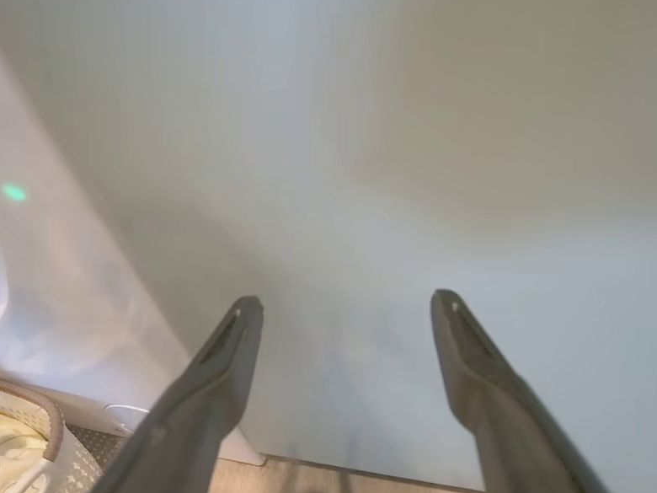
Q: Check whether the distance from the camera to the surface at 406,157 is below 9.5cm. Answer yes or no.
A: No
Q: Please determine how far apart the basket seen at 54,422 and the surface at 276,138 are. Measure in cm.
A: roughly 41.1cm
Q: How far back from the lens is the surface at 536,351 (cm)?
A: That's 21.4cm.
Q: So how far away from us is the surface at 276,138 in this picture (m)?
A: Approximately 0.162m.
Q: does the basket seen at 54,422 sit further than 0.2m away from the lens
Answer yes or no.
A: Yes
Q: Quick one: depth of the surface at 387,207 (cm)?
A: Roughly 17.2cm from the viewpoint.
